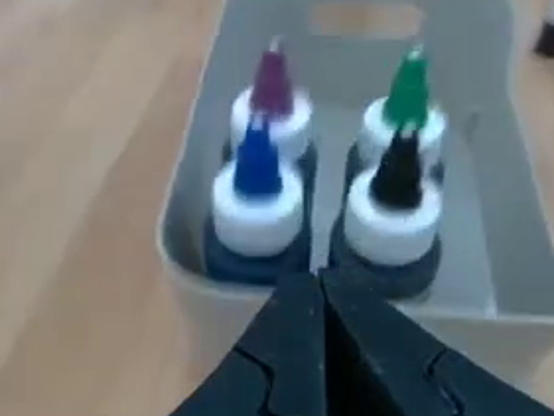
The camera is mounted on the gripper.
**closest to cam between the spot at (50, 334) and the spot at (221, 383)?**
the spot at (221, 383)

**What distance separates the spot at (217, 219) from the camera?**
about 0.192 m

**What is the Euclidean distance between the spot at (42, 89) and the spot at (217, 219)?**
about 0.248 m

**How far from the camera would you say the spot at (487, 247) is?**
about 0.309 m

**Find the distance between the spot at (42, 89) and the camera.**
about 0.390 m

**Estimate depth: the spot at (282, 140).**
about 0.213 m

**i need the depth for the spot at (286, 351)**
about 0.074 m

**How much is the distance from the spot at (221, 383) to the spot at (282, 140)?**
about 0.152 m

